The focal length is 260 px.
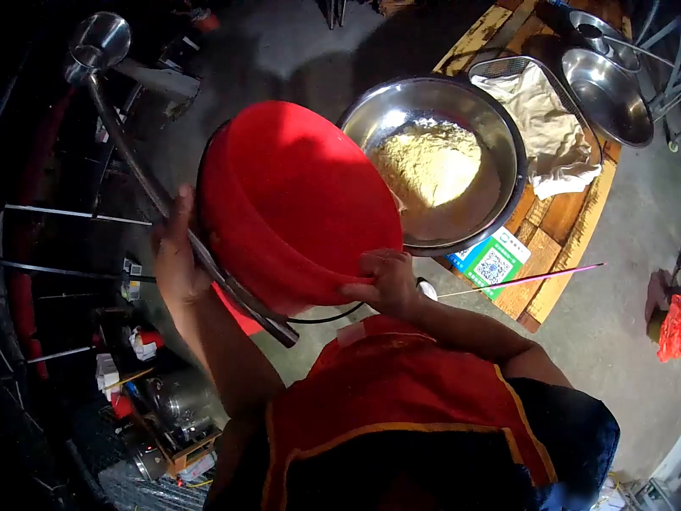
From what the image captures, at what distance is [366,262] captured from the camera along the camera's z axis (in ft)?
0.998

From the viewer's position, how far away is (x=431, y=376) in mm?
222

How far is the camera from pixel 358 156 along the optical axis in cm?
43.9

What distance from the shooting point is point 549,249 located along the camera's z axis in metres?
0.457

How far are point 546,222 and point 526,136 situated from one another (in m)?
0.220

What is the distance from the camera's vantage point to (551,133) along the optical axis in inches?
17.09

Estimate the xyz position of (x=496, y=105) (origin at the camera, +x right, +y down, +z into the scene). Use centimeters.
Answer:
(31.0, -31.4, 40.1)

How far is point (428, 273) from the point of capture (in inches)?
50.18

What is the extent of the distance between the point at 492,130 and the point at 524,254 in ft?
0.975

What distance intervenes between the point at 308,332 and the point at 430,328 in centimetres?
132.5

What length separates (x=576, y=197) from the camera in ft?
1.394

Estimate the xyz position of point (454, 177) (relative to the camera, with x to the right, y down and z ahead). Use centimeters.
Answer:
(23.2, -16.3, 48.6)

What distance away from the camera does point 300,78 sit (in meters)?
1.632

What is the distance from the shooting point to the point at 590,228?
41.1cm

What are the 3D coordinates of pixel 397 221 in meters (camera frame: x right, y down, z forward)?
(0.090, -0.055, 0.411)

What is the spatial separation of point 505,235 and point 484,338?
318mm
